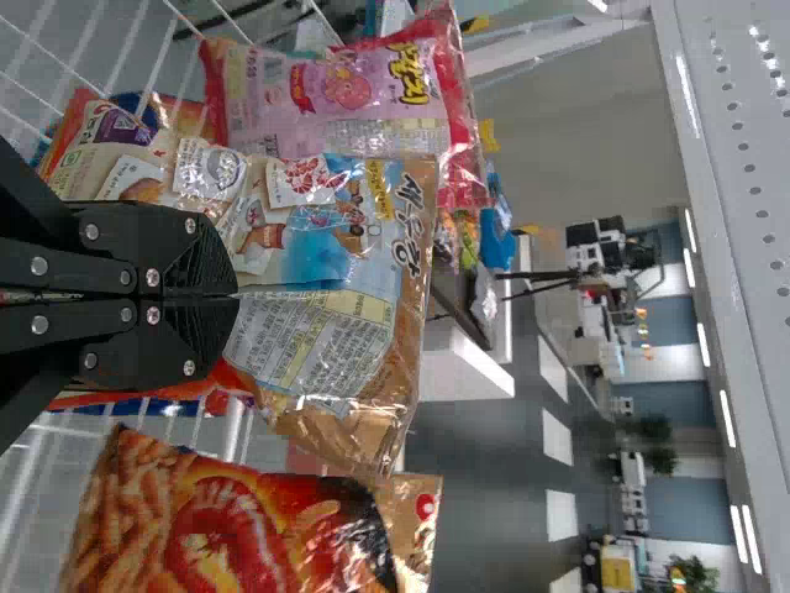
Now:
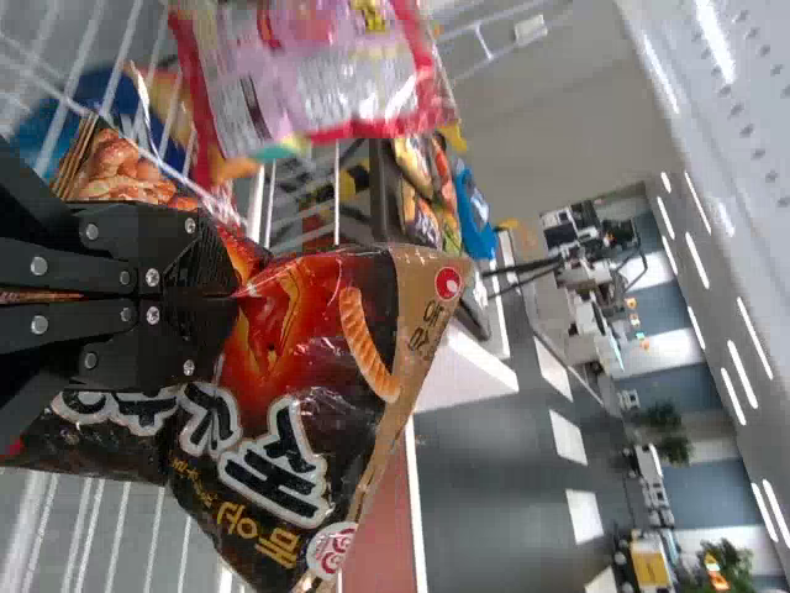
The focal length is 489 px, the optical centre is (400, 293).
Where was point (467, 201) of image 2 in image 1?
[490, 212]
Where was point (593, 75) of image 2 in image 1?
[639, 93]
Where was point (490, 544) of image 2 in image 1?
[465, 534]
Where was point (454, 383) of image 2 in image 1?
[453, 385]
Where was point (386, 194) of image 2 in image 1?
hidden
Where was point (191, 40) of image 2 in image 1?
[220, 82]
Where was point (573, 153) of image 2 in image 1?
[606, 168]
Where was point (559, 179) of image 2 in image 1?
[588, 192]
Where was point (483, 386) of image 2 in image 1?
[480, 389]
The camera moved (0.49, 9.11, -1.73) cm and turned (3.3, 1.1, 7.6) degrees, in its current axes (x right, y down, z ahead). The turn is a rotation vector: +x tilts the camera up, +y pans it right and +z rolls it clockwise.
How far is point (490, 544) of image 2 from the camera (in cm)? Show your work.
Same point in image 1: (465, 534)
Lens distortion: small
With the camera's turn undone = (465, 534) rotated by (-3.3, -1.1, -7.6) degrees = (491, 559)
Shift in y = 559 − 544 = 15 px
Pixels from centre = 559 − 293 = 266 px
Depth = (focal length × move down − pixels from centre × move ahead) ÷ shift = (489 × 9.11 − 266 × (-1.73)) ÷ 15 = (4454.79 − (-460.18)) ÷ 15 = 4914.97 ÷ 15 = 327.7 cm
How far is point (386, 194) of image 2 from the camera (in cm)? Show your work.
Same point in image 1: hidden, so can't triangulate
Depth by eye ≈ 125.7 cm
